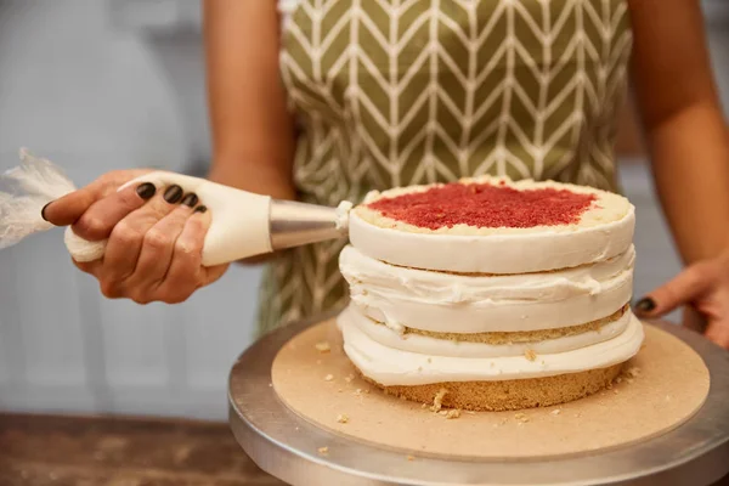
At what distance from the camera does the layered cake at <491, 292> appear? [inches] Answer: around 26.1in
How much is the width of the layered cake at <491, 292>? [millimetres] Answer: around 156mm
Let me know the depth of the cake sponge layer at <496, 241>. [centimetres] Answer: around 65.8cm
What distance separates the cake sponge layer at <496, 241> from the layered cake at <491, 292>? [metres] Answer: around 0.029m
